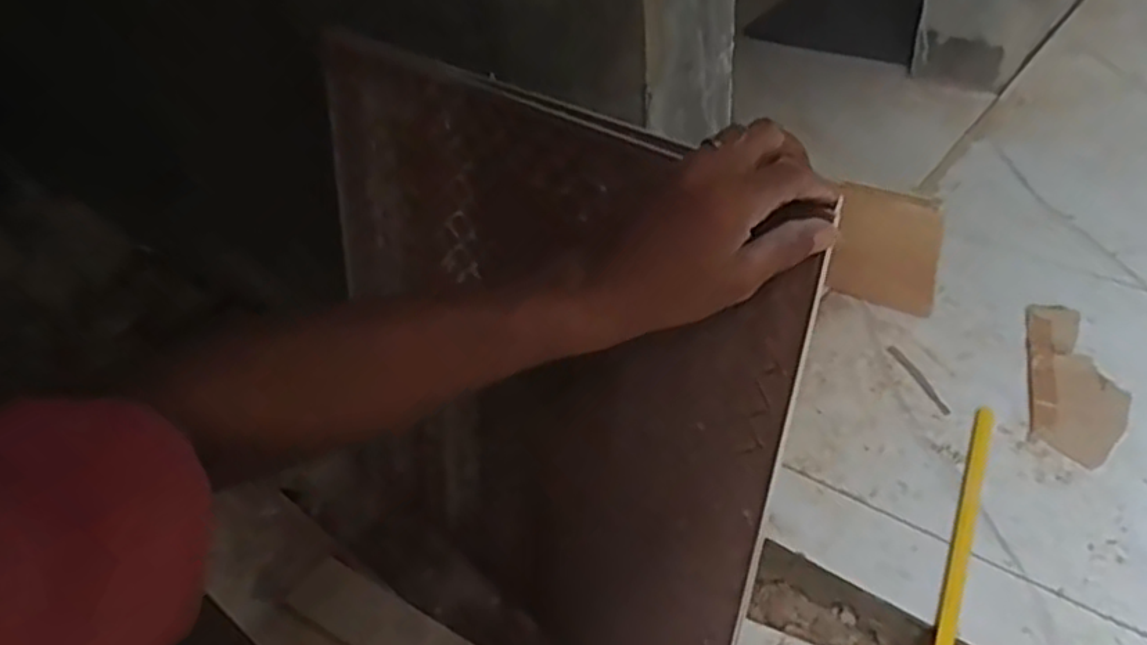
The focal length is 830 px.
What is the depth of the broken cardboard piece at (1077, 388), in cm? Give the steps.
Edges: (1074, 310), (1081, 467)
Actual span ≈ 17.1 cm
Span in the image = √((1081 − 1074)² + (467 − 310)²) = 157 px
Depth = focal length × actual span ÷ span in the image = 830 × 17.1 ÷ 157 = 90.4 cm
